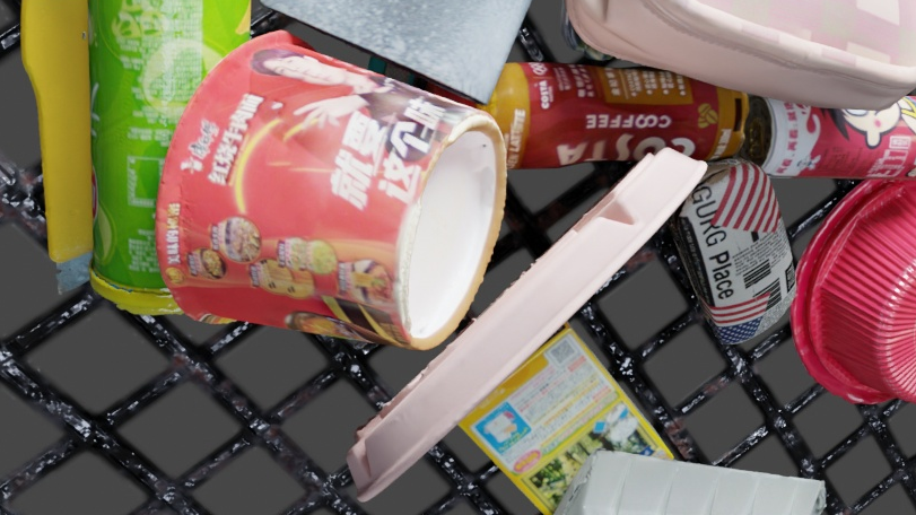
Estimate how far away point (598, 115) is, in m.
0.534
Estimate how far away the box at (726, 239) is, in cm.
62.8
